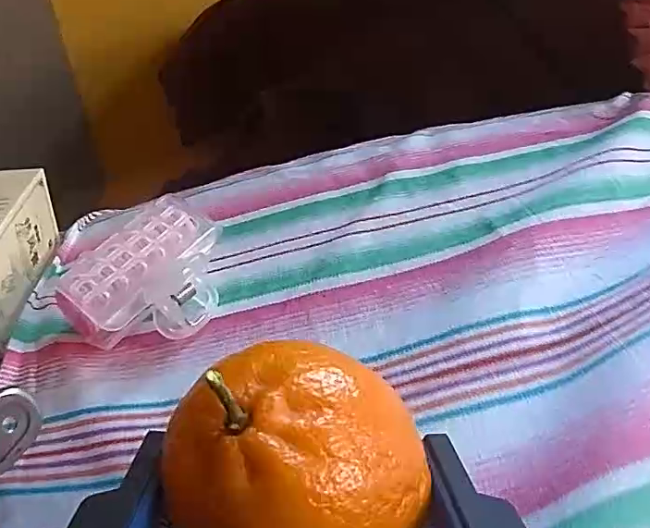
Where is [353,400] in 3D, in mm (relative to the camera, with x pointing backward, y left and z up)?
(-95, -5, -23)

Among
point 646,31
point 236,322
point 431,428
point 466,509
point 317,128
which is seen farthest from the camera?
point 317,128

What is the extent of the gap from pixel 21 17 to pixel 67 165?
243 millimetres

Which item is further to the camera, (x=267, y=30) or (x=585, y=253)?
(x=267, y=30)

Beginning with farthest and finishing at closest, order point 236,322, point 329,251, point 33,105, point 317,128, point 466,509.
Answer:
point 33,105, point 317,128, point 329,251, point 236,322, point 466,509

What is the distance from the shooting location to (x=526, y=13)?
1.273ft

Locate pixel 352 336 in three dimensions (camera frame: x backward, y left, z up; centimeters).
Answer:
(-19.5, -1.0, -2.5)

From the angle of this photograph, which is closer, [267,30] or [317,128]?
[317,128]

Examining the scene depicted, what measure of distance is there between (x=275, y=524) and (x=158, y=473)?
28mm

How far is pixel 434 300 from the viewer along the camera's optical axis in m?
0.201

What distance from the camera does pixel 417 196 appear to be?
0.834ft

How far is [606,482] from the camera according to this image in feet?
0.435

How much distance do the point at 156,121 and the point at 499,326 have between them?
692 millimetres

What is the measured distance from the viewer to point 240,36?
23.08 inches

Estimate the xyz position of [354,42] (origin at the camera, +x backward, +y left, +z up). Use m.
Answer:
(-0.508, -0.029, 0.208)

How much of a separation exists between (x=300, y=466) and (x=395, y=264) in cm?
14.5

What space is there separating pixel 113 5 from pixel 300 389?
2.518 ft

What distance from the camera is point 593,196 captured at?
22.7 centimetres

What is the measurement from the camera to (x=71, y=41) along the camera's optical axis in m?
0.709

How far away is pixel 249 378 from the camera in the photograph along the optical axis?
9.5 cm

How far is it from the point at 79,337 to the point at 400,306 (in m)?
0.132

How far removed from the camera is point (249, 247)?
249 mm
